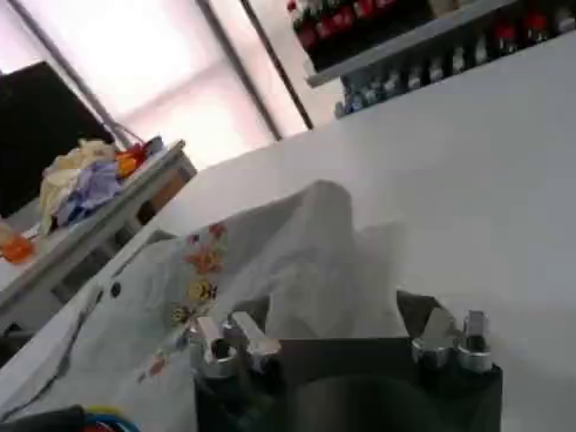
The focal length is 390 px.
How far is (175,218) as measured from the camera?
2.066ft

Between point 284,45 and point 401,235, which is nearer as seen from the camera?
point 401,235

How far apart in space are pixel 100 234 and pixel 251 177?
64.8 cm

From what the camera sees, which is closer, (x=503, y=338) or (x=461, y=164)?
(x=503, y=338)

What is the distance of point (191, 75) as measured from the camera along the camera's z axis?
7.707ft

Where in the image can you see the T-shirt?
(239, 282)

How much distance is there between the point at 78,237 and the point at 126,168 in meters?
0.349

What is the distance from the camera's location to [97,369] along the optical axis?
1.178 ft

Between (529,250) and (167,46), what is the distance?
8.046 feet

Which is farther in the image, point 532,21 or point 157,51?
point 157,51

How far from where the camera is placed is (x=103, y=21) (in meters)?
2.390

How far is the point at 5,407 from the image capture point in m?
0.406

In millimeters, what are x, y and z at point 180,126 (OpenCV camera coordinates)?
(-696, -583, 2622)

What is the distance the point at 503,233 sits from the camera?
229 mm

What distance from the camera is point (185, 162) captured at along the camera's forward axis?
4.422 ft

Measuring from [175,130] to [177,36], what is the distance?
625 mm

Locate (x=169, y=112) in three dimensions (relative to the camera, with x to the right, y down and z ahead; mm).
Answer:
(-754, -665, 2591)

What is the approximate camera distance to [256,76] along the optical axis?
7.099 ft
